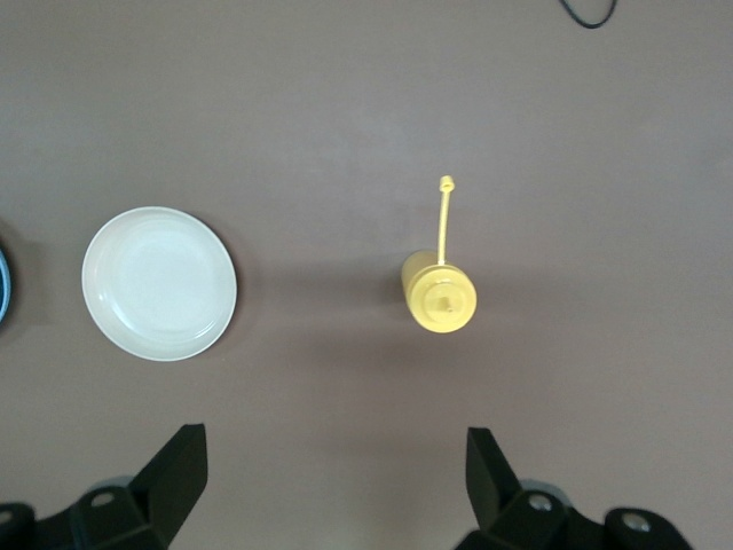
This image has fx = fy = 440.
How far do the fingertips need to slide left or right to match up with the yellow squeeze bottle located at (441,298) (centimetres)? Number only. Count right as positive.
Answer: +7.9
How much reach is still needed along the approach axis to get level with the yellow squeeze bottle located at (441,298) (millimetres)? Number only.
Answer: 244
